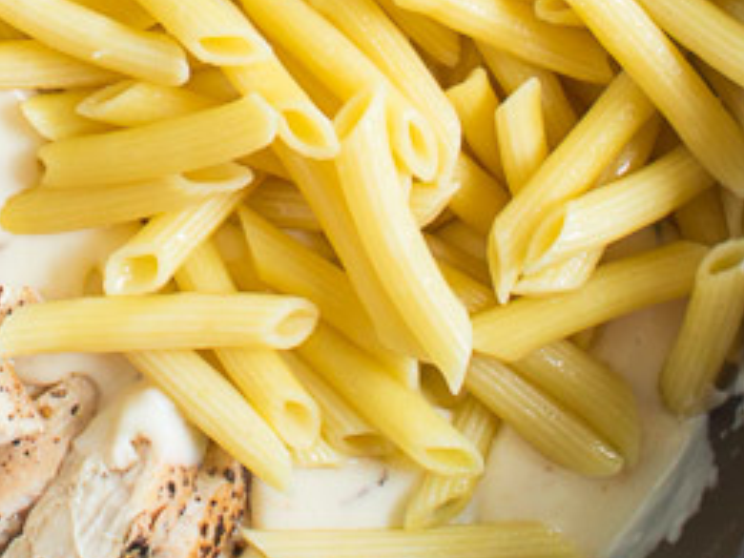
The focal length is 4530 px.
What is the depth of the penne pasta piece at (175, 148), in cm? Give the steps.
Opposite edges: (42, 176), (278, 119)
Physical size ~ 4.3 cm
Size in pixels = sqrt((278 - 42)**2 + (176 - 119)**2) = 243 px
Distance from the camera = focal length * physical size / size in pixels = 4530 * 4.3 / 243 = 80.2 cm
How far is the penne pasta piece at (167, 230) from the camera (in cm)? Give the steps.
Opposite edges: (110, 295), (241, 178)
Physical size ~ 3.1 cm
Size in pixels = sqrt((241 - 110)**2 + (295 - 178)**2) = 176 px
Distance from the camera = focal length * physical size / size in pixels = 4530 * 3.1 / 176 = 79.8 cm
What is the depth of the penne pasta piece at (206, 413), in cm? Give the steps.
Opposite edges: (148, 351), (286, 488)
Physical size ~ 3.5 cm
Size in pixels = sqrt((286 - 148)**2 + (488 - 351)**2) = 194 px
Distance from the camera = focal length * physical size / size in pixels = 4530 * 3.5 / 194 = 81.7 cm
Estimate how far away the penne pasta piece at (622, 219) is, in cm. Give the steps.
Opposite edges: (513, 288), (692, 156)
Physical size ~ 4.0 cm
Size in pixels = sqrt((692 - 513)**2 + (288 - 156)**2) = 222 px
Distance from the camera = focal length * physical size / size in pixels = 4530 * 4.0 / 222 = 81.6 cm
